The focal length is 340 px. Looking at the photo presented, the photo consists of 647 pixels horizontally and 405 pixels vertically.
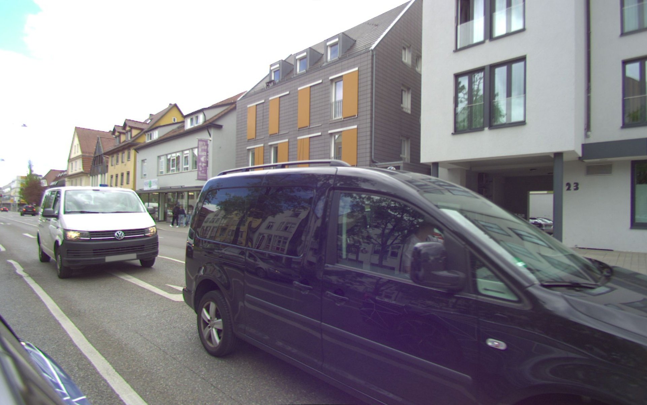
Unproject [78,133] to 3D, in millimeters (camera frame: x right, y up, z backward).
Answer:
(-42143, 11650, -59106)

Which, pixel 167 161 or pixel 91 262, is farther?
pixel 167 161

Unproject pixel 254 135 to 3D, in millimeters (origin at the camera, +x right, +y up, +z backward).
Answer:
(-4232, 4270, -22368)

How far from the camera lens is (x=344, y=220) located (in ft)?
7.75

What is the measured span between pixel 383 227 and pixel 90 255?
21.6ft

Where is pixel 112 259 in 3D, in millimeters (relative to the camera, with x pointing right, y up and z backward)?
(-4231, -1163, -6890)

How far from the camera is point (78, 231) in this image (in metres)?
6.72

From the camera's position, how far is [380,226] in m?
2.45

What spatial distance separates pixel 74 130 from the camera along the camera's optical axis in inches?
2346

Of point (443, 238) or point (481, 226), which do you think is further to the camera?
point (443, 238)

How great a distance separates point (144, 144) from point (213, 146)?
48.6 ft

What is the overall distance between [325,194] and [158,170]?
36154 millimetres

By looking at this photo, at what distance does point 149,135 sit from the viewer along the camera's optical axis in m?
36.8

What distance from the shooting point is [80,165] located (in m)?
57.8

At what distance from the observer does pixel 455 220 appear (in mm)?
1783

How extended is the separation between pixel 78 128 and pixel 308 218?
238 feet

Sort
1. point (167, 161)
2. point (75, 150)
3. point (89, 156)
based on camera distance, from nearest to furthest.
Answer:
point (167, 161) → point (89, 156) → point (75, 150)

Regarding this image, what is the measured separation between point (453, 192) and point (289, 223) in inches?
118

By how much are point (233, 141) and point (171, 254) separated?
19060mm

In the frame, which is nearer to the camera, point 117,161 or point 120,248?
point 120,248

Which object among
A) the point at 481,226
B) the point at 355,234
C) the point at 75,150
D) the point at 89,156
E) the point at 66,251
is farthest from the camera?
the point at 75,150

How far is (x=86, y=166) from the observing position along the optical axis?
5576 cm

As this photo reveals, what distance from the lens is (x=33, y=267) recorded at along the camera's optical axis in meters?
8.20
